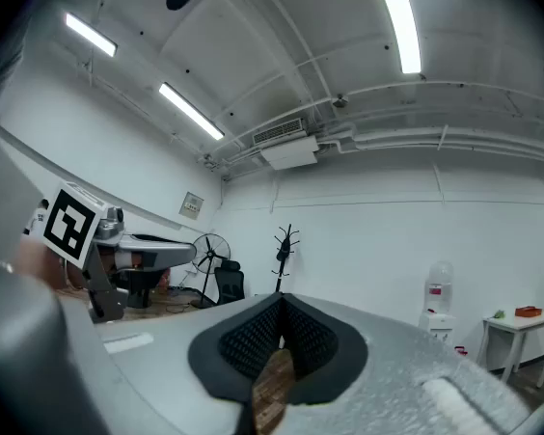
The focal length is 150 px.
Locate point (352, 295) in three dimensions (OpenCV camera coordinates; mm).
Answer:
(905, 885, 1381)

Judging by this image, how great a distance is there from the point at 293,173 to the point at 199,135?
2.023 meters

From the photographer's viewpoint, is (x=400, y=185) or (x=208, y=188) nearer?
(x=400, y=185)

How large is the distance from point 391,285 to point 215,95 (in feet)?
11.726

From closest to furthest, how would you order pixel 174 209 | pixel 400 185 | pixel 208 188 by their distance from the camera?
pixel 400 185 < pixel 174 209 < pixel 208 188

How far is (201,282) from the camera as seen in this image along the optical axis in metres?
2.894

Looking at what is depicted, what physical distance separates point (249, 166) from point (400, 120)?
117.73 inches

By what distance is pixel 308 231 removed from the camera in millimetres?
2030

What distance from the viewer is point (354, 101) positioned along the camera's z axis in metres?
1.679

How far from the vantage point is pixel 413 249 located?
117.0 centimetres

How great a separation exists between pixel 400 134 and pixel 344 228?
132.3cm

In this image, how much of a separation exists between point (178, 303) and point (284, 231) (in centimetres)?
224.9

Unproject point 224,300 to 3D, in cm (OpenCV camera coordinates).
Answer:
(-53.8, 90.7, 144.2)

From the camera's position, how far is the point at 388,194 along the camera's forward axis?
155.1 cm

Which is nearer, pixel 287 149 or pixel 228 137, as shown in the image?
pixel 287 149

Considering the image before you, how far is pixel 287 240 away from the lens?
189.8 cm

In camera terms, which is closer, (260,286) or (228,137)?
(260,286)

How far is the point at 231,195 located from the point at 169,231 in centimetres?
165.7

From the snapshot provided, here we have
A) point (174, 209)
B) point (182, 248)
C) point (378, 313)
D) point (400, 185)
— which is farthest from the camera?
point (174, 209)

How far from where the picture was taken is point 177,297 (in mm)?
2335

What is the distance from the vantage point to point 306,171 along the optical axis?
2.509 metres

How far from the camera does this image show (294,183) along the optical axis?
8.355 feet

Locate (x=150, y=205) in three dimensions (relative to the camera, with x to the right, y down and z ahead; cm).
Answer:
(-234.9, -24.4, 241.7)
